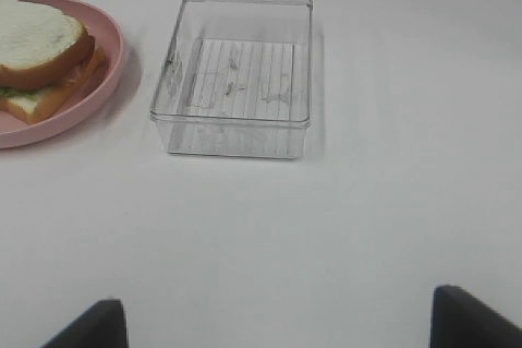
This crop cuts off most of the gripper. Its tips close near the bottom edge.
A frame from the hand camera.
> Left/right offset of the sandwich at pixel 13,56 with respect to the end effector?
left 21.6 cm
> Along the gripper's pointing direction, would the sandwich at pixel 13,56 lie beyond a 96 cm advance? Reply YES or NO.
NO
